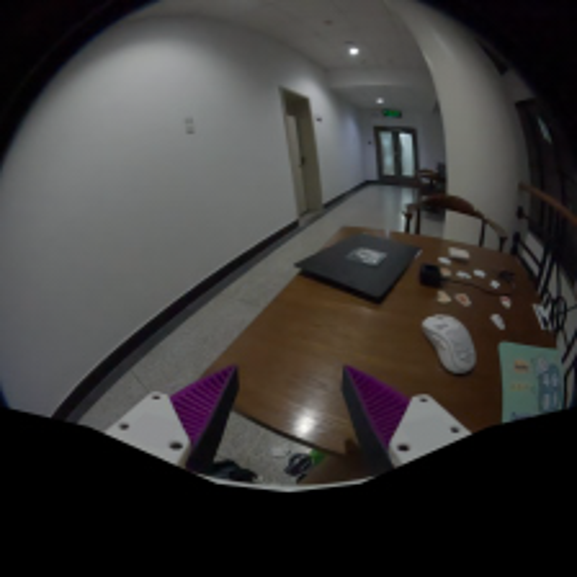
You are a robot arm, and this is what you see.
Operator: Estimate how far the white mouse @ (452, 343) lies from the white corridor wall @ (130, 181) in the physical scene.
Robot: roughly 178.1 centimeters
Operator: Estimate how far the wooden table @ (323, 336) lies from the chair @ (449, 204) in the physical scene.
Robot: roughly 131.8 centimeters
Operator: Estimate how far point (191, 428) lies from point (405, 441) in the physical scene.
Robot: roughly 8.8 centimeters
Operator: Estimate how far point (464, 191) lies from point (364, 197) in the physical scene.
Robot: roughly 387.6 centimeters
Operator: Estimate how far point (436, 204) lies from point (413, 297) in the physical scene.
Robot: roughly 111.8 centimeters
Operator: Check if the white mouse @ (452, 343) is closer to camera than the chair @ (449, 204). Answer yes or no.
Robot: yes
